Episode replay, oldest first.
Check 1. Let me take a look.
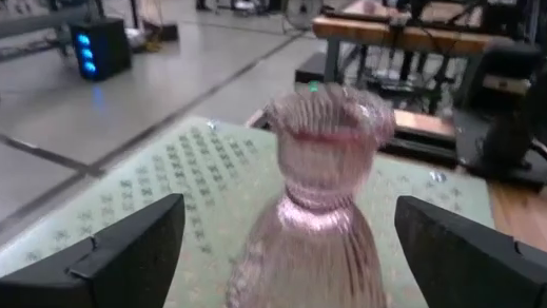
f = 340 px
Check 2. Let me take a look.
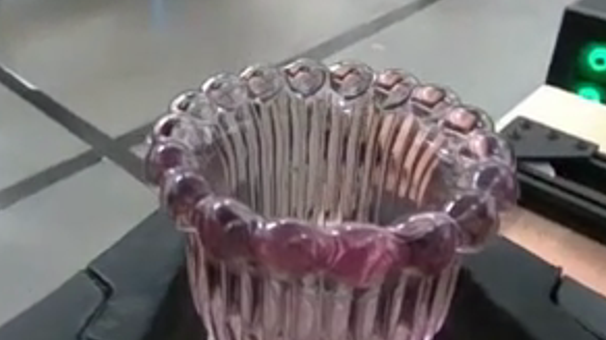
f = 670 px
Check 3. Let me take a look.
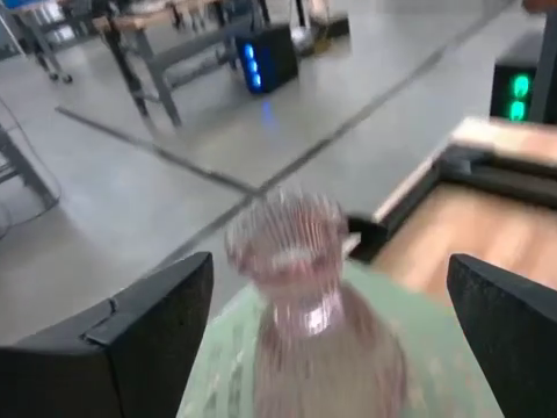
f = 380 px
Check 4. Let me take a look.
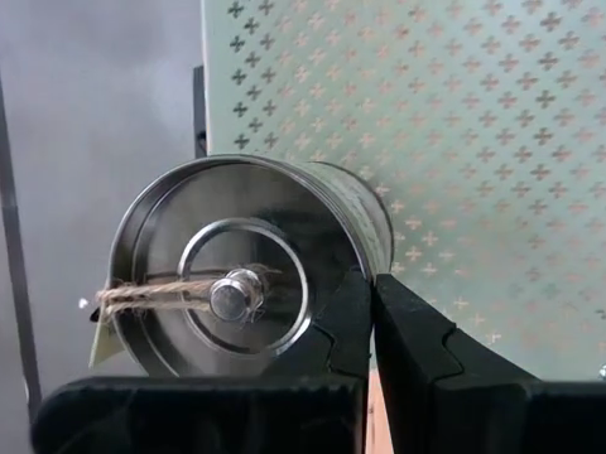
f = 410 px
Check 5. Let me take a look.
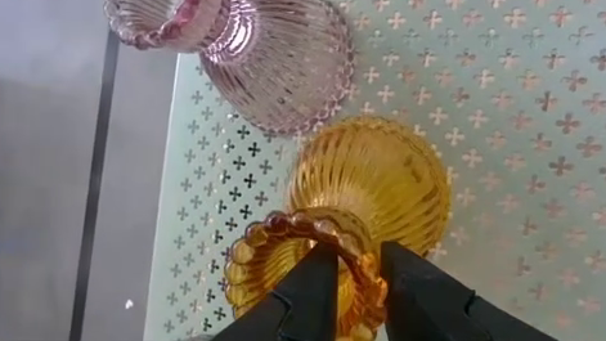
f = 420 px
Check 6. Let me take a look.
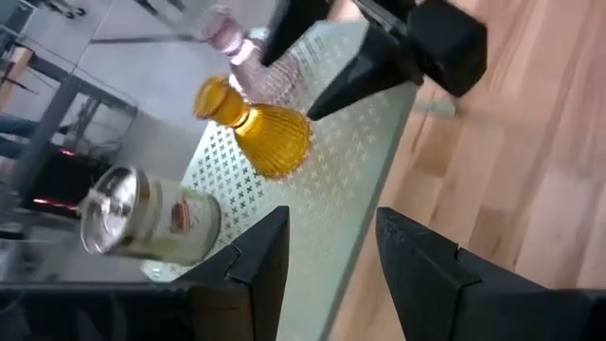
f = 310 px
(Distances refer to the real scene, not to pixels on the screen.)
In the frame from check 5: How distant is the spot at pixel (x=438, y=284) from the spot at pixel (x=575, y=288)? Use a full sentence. The direct distance between the spot at pixel (x=575, y=288) and the spot at pixel (x=438, y=284) works out to 0.10 m.
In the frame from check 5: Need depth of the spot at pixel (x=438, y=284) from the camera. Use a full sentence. From the look of it, the spot at pixel (x=438, y=284) is 0.08 m from the camera.
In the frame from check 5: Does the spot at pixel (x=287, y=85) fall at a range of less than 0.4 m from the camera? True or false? true
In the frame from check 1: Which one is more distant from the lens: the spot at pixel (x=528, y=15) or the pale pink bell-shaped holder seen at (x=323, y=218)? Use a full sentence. Of the pair the spot at pixel (x=528, y=15) and the pale pink bell-shaped holder seen at (x=323, y=218), the one farther out is the spot at pixel (x=528, y=15).
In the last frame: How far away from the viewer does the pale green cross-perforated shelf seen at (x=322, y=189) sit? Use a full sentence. The image puts the pale green cross-perforated shelf seen at (x=322, y=189) at a depth of 0.25 m.
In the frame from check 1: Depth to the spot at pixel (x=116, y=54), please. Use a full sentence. The z-distance from the camera to the spot at pixel (x=116, y=54) is 3.13 m.
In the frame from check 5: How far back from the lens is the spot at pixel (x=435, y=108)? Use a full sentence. The distance between the lens and the spot at pixel (x=435, y=108) is 0.17 m.
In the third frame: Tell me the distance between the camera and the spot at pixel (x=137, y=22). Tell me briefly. The depth of the spot at pixel (x=137, y=22) is 2.78 m.
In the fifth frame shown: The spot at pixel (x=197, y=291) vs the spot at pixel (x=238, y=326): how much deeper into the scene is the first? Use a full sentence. The difference in camera distance, the spot at pixel (x=197, y=291) minus the spot at pixel (x=238, y=326), is 0.15 m.
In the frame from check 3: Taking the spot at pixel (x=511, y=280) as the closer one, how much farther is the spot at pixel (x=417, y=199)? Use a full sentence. Compared with the spot at pixel (x=511, y=280), the spot at pixel (x=417, y=199) is farther from the lens by 0.38 m.
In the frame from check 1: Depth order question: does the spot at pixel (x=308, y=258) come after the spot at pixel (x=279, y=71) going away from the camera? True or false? false
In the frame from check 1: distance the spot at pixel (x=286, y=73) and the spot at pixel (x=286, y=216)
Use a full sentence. The distance separating the spot at pixel (x=286, y=73) and the spot at pixel (x=286, y=216) is roughly 3.32 m.
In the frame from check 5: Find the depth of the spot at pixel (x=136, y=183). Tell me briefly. The depth of the spot at pixel (x=136, y=183) is 1.68 m.
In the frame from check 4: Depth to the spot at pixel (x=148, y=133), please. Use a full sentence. Along the camera's viewing axis, the spot at pixel (x=148, y=133) is 1.39 m out.
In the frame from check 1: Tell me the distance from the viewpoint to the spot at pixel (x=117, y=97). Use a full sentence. The spot at pixel (x=117, y=97) has a depth from the camera of 2.76 m.
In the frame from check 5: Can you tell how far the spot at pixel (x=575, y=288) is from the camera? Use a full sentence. The distance from the camera to the spot at pixel (x=575, y=288) is 0.14 m.
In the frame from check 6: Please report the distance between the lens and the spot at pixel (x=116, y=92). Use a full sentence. From the look of it, the spot at pixel (x=116, y=92) is 3.03 m from the camera.
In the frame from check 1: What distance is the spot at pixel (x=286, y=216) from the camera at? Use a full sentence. The spot at pixel (x=286, y=216) is at a depth of 0.12 m.
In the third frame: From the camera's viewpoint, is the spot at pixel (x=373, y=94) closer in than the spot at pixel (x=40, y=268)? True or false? false
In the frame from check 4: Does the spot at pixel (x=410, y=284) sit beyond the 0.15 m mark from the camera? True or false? true
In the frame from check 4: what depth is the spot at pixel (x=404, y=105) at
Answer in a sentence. The camera's distance to the spot at pixel (x=404, y=105) comes out to 0.19 m.
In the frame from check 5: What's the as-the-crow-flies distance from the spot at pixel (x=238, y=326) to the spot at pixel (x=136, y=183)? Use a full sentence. The vector from the spot at pixel (x=238, y=326) to the spot at pixel (x=136, y=183) has a length of 1.74 m.
